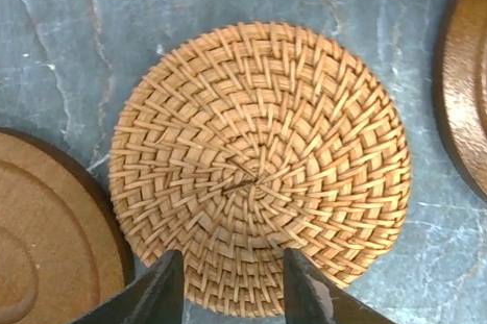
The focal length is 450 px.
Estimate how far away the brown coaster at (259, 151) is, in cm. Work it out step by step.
Physical size ~ 9.8 cm
Edges: (121, 227), (393, 106)
Apparent size = sqrt((393 - 121)**2 + (227 - 106)**2) = 298 px
Distance = focal length * physical size / apparent size = 450 * 9.8 / 298 = 14.8 cm
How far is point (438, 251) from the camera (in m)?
0.15
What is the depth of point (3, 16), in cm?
15.4
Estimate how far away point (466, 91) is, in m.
0.13
